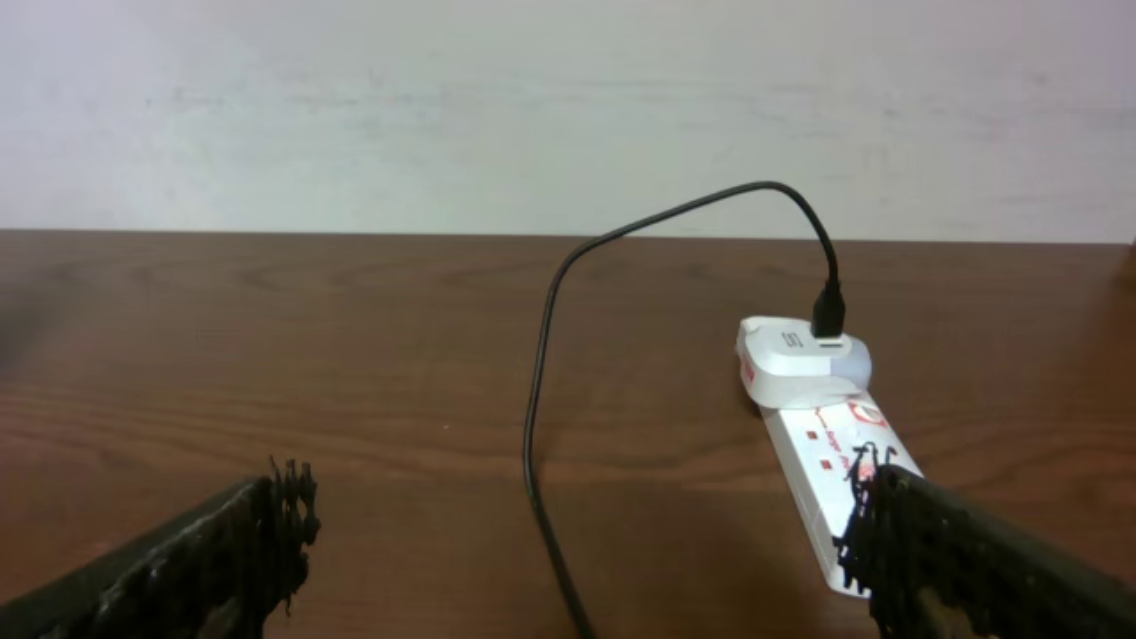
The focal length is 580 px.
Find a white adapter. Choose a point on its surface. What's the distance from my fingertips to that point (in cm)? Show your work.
Where the fingertips would meet: pixel (561, 528), depth ≈ 9.5 cm
White adapter: pixel (806, 373), depth ≈ 32.5 cm
Forward = object depth - fingertip depth = 32.5 - 9.5 = 23.0 cm
Right of the fingertips ≈ 13.8 cm
Down from the fingertips ≈ -0.3 cm
Distance = √(forward² + right² + down²) = √(23.0² + 13.8² + (-0.3)²) = 26.8 cm
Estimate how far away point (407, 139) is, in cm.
58.1
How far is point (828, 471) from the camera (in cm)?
29.3
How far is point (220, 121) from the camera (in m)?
0.582
